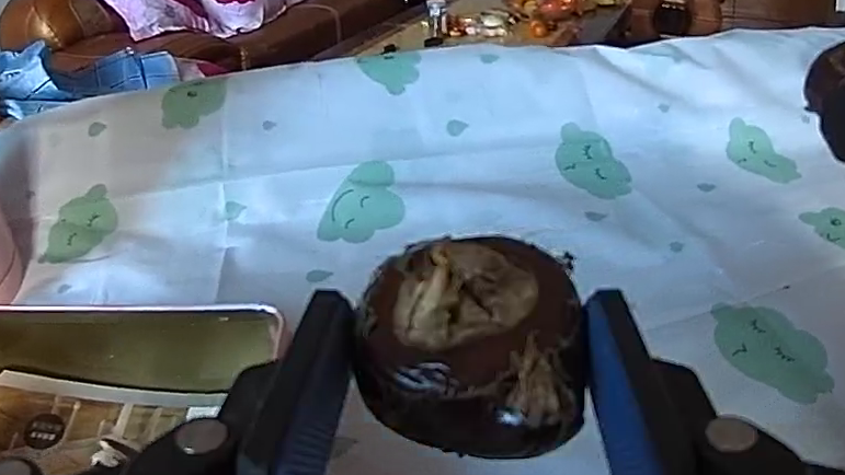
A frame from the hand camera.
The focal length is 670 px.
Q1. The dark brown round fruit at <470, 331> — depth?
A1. Roughly 10.6 centimetres

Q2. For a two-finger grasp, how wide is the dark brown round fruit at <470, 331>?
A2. Roughly 3.8 centimetres

